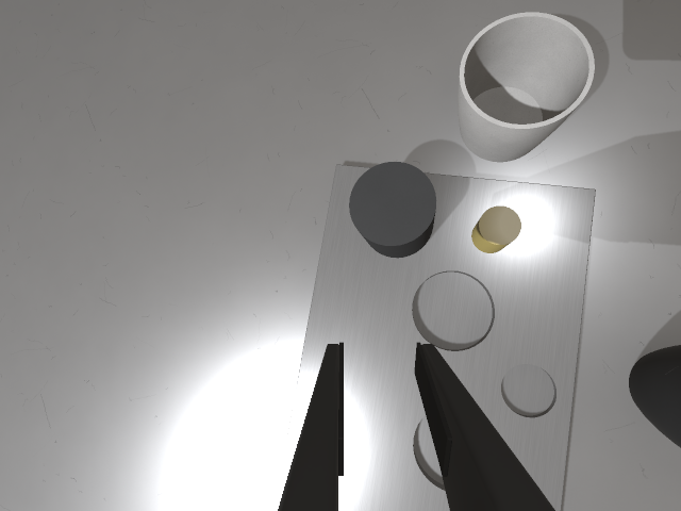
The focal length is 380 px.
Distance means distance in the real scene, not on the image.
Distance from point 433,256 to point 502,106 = 107 mm
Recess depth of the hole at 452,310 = 8 mm
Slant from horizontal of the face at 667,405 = 88 degrees
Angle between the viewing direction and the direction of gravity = 14 degrees
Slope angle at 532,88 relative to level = 81 degrees
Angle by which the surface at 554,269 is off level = 0 degrees
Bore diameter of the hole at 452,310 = 47 mm
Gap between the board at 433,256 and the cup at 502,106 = 14 mm
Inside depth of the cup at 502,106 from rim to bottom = 55 mm
